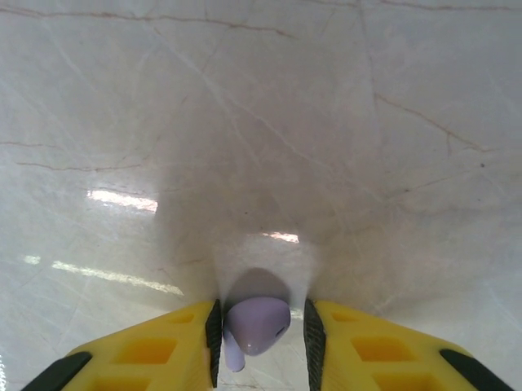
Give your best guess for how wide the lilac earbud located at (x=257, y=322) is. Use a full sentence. The lilac earbud located at (x=257, y=322) measures 0.014 m across.
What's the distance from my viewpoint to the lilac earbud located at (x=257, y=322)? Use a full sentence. From the viewpoint of this photo, the lilac earbud located at (x=257, y=322) is 0.085 m away.
